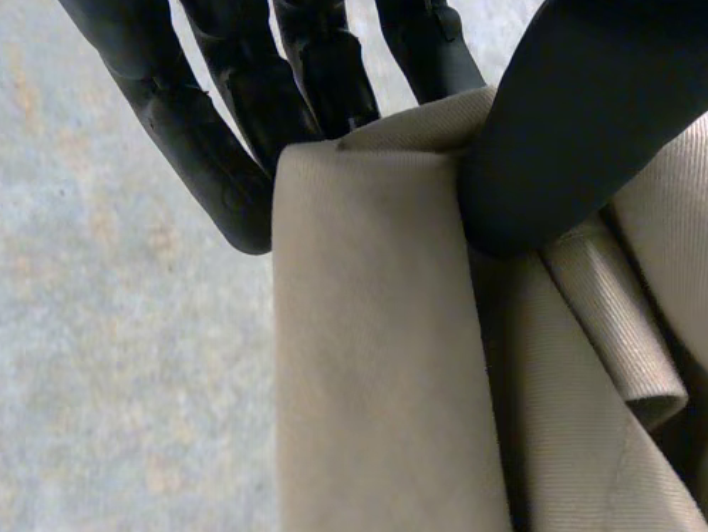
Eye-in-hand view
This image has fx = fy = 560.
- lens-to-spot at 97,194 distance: 62.6 cm
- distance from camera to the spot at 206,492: 65.0 cm
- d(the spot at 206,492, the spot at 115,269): 27.2 cm
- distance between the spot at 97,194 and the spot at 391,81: 37.5 cm
